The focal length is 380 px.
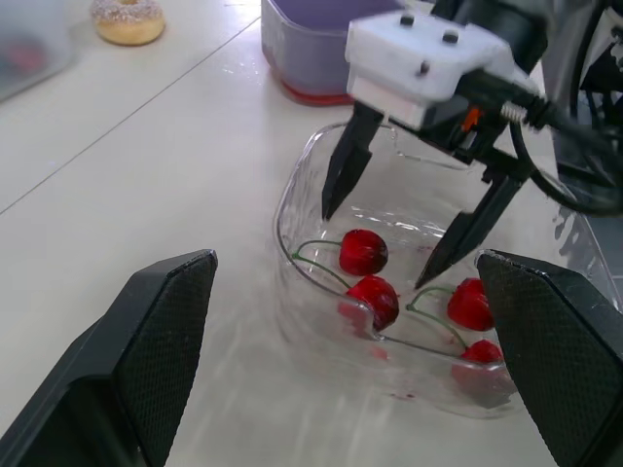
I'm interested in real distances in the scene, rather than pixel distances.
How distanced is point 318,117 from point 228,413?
27.6 cm

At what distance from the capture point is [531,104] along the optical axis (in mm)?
148

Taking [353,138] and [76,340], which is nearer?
[76,340]

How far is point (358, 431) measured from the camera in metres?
0.19

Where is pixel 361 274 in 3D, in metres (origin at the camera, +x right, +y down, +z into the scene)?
(0.030, 0.026, 0.239)

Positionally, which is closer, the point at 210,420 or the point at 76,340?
the point at 76,340

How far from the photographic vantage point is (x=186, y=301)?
0.258ft

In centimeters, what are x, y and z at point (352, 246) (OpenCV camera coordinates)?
(2.4, 0.8, 23.0)

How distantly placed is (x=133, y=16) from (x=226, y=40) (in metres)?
0.10

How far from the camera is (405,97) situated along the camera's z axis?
130 mm

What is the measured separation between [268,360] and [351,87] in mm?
143

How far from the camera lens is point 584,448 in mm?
62

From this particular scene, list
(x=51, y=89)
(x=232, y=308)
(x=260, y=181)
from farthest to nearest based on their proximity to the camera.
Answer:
(x=51, y=89), (x=260, y=181), (x=232, y=308)

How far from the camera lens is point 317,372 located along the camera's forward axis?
202 millimetres

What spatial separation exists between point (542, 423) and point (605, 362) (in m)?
0.02

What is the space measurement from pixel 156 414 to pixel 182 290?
0.076 feet

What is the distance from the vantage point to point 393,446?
0.18 m

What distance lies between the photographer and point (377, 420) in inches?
7.48

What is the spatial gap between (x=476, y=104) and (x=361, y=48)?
51 millimetres

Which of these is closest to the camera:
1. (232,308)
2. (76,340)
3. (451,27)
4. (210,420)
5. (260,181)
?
(76,340)

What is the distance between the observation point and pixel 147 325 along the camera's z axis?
63 mm

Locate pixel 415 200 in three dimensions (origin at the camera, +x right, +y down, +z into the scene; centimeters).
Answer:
(7.9, -2.5, 29.7)
